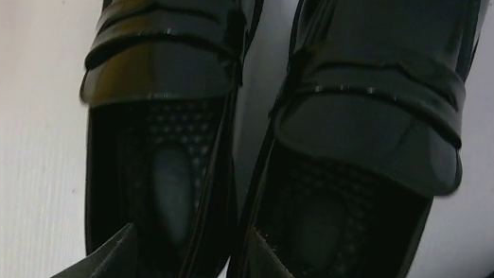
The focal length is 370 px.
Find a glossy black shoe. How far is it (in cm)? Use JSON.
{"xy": [361, 147], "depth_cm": 15.0}
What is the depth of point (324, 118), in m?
0.155
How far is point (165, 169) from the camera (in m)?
0.179
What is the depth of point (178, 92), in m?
0.161
